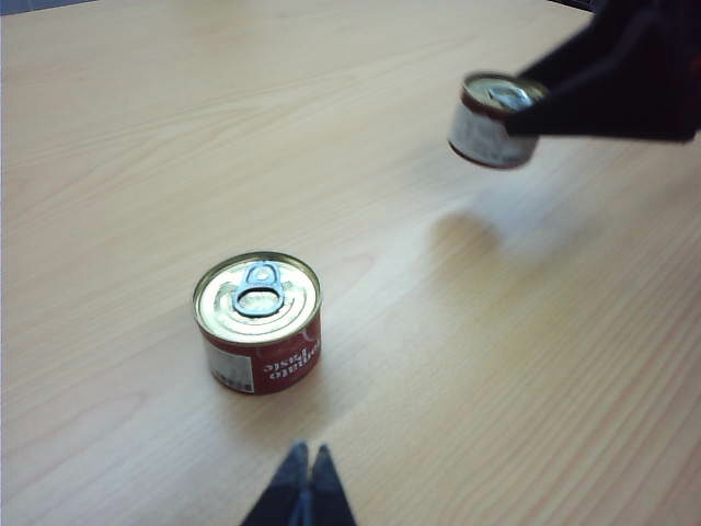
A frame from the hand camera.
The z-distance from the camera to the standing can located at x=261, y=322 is 20.3 cm.
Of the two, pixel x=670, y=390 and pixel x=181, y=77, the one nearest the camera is pixel x=670, y=390.
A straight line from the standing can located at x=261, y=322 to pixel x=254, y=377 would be 2.6 cm long.
